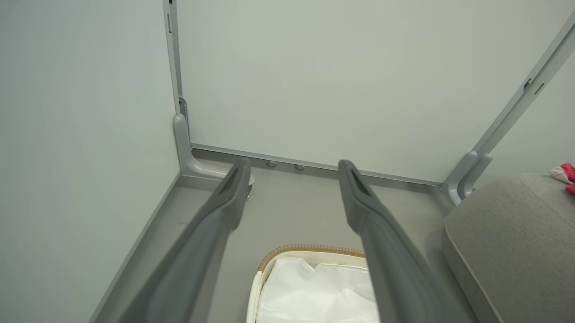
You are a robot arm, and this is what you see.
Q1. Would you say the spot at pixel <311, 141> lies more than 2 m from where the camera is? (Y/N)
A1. N

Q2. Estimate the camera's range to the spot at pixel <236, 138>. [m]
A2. 0.706 m

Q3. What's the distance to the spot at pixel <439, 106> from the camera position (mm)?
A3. 638 mm

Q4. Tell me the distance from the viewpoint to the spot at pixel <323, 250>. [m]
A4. 0.435 m

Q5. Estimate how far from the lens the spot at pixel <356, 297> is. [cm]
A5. 45.6 cm

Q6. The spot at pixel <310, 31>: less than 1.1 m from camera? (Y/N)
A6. Y

